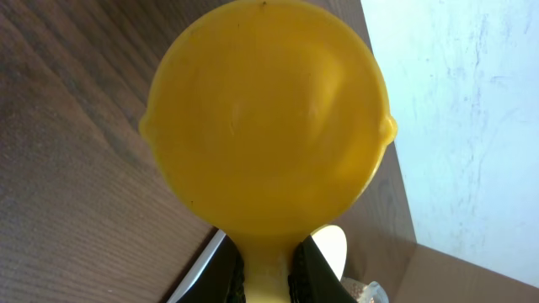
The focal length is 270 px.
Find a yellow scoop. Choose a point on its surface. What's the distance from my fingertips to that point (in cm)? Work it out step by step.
Where the fingertips would meet: at (268, 248), depth ~ 9.5 cm
Yellow scoop: at (268, 126), depth ~ 7.5 cm
Forward = object depth - fingertip depth = 7.5 - 9.5 = -2.0 cm
Right of the fingertips ~ 0.0 cm
Down from the fingertips ~ -4.1 cm
Straight-line distance = sqrt(forward**2 + right**2 + down**2) = sqrt((-2.0)**2 + 0.0**2 + (-4.1)**2) = 4.6 cm
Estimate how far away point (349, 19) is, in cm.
36.3
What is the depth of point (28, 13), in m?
0.144
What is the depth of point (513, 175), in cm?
48.3
